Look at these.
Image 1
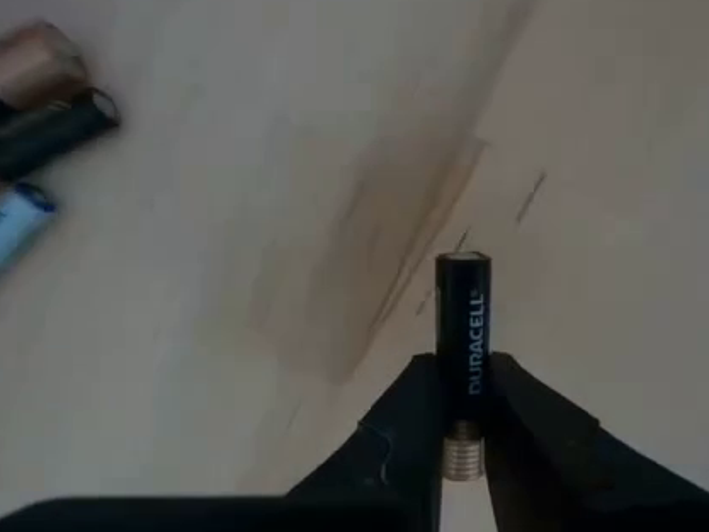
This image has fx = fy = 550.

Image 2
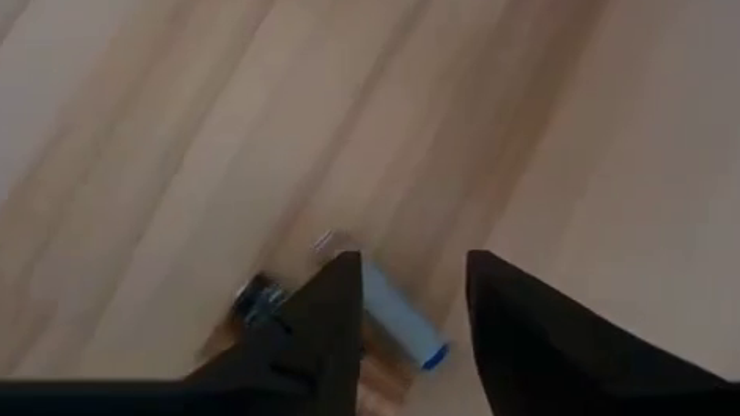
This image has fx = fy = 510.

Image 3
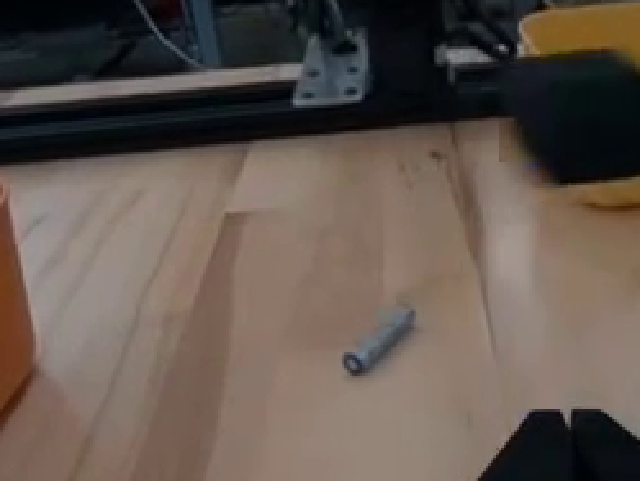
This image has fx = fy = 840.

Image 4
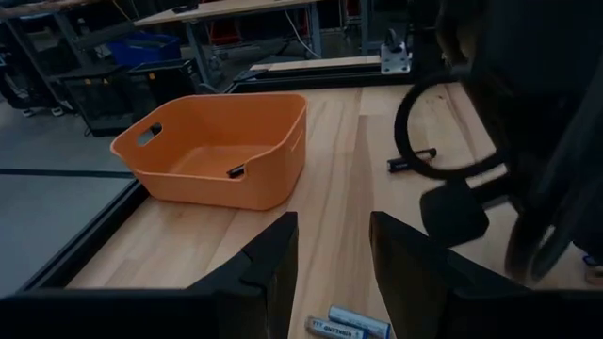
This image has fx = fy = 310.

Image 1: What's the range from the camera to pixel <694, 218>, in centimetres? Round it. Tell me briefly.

Estimated at 13 cm.

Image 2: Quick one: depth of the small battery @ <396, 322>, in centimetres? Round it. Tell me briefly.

Roughly 13 cm from the viewpoint.

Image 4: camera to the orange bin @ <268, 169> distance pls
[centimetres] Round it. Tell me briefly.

It's roughly 29 cm from the lens.

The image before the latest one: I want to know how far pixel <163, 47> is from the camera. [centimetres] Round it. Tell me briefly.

About 334 cm from the camera.

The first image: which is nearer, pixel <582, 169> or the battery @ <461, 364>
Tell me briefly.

The nearer one is the battery @ <461, 364>.

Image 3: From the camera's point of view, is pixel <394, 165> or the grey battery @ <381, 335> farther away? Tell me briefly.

Farther: pixel <394, 165>

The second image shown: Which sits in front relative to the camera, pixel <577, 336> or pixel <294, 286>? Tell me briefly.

It looks like pixel <577, 336> is nearer.

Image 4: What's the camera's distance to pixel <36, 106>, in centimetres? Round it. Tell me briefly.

It's about 325 cm away.

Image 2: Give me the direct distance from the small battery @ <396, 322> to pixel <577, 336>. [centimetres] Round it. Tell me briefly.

They're about 7 cm apart.

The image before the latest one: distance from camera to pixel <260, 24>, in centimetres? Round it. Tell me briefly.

Around 366 cm.

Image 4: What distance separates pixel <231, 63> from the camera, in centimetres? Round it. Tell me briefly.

That's 358 cm.

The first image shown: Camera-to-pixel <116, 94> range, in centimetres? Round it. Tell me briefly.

Estimated at 14 cm.

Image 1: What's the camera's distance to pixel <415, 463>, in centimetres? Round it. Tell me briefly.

The depth is 6 cm.

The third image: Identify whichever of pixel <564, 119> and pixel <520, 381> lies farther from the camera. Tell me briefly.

That's pixel <520, 381>.

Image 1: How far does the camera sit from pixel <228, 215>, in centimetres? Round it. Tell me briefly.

Maybe 14 cm.

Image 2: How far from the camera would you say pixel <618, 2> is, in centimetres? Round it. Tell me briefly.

Looks like 15 cm.

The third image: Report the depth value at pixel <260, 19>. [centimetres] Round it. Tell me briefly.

I'd estimate 368 cm.

